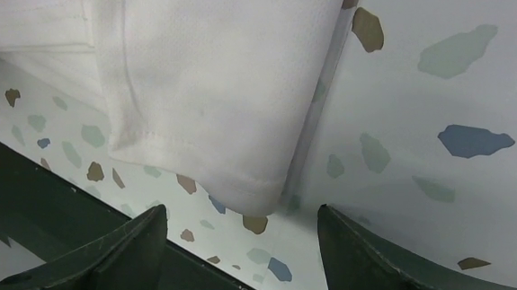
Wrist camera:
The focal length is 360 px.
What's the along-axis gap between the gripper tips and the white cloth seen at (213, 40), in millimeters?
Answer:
45 mm
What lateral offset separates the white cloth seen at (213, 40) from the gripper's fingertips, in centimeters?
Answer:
left: 1.1 cm
